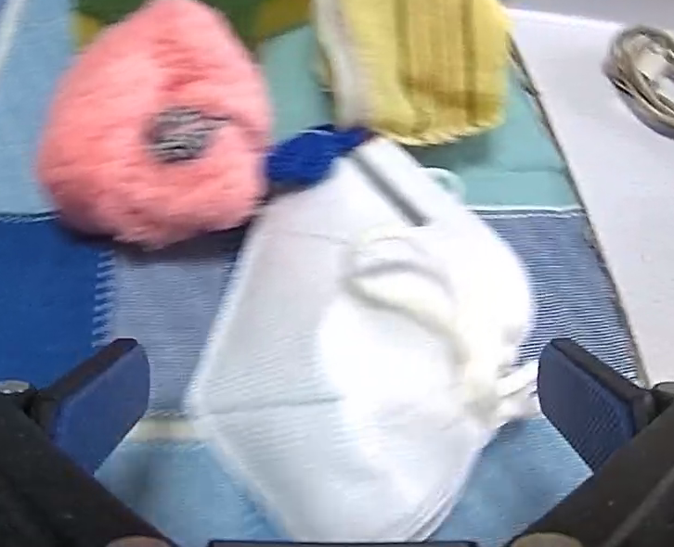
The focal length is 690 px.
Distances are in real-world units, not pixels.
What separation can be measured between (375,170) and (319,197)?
0.063 feet

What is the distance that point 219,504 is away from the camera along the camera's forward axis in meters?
0.169

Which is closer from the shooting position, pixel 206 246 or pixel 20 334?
pixel 20 334

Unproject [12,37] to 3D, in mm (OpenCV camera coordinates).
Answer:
(-136, -95, 254)

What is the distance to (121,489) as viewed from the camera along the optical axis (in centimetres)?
16.6

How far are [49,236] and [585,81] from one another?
0.232m

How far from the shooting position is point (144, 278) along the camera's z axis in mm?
203

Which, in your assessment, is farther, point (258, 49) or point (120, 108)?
point (258, 49)

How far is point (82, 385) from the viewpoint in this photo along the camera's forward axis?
0.116m

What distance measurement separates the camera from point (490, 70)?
8.89 inches

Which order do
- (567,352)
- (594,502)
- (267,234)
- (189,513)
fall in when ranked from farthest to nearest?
(267,234)
(189,513)
(567,352)
(594,502)

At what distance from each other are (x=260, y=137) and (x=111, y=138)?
0.150 ft

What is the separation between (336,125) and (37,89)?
0.116 metres

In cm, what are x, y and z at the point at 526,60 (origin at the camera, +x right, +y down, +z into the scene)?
(8.5, -9.4, 29.1)

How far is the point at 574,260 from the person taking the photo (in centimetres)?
23.2

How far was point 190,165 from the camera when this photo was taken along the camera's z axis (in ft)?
0.617

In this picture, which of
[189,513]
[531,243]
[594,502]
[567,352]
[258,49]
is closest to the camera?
[594,502]

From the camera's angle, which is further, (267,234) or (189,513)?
(267,234)

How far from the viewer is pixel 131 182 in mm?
184

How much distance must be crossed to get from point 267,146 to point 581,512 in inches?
6.36

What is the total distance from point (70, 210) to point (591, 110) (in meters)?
0.213

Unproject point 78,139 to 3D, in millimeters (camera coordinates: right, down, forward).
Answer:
(-72, -36, 180)

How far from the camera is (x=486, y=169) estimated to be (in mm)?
250
